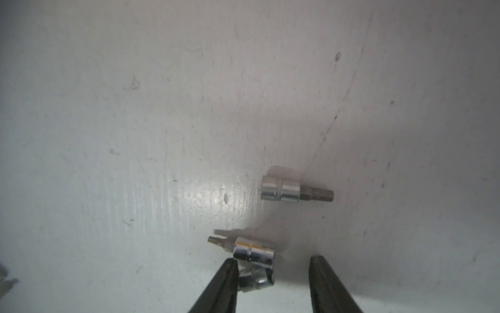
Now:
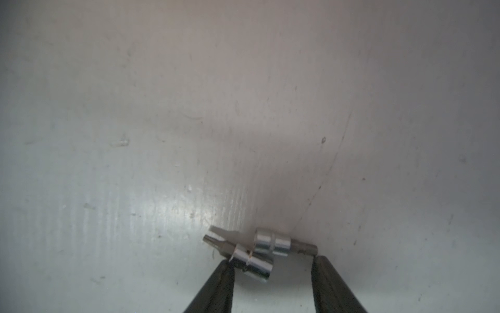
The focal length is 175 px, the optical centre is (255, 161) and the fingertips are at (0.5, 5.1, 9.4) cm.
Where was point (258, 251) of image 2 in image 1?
[264, 200]
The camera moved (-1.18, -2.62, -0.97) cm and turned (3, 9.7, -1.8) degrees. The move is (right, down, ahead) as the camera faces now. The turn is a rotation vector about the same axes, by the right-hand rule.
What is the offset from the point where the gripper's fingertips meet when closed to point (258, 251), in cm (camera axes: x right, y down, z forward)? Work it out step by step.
In image 1: (264, 200)
Lens distortion: small, but non-square pixels can throw off triangulation
Depth ≈ 9.3 cm
Right of the camera ≈ 0.1 cm
Down from the camera ≈ 4.4 cm
From the fingertips = (right, down, depth) - fingertips = (0.1, 4.4, 9.3) - (0.5, 5.1, 9.4) = (-0.4, -0.7, -0.1) cm
Between the fingers? yes
